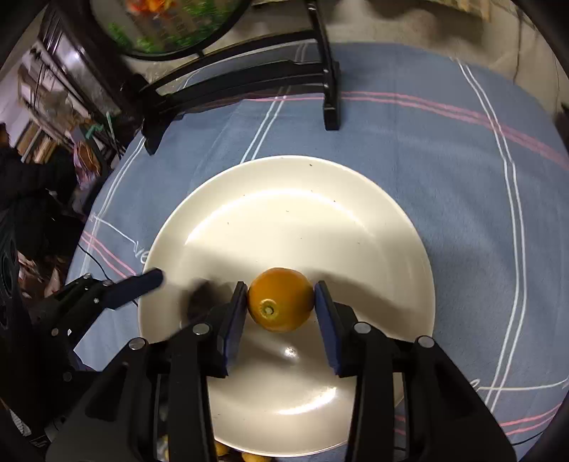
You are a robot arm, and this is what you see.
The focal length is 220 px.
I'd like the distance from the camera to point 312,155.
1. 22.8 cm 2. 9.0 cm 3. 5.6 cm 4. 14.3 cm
1
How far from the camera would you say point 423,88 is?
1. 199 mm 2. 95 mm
1
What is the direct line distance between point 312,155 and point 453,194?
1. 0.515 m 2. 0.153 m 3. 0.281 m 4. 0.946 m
2
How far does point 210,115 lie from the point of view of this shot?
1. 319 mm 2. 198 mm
1
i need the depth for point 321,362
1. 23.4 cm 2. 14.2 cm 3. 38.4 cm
2
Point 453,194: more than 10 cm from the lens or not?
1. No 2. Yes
2
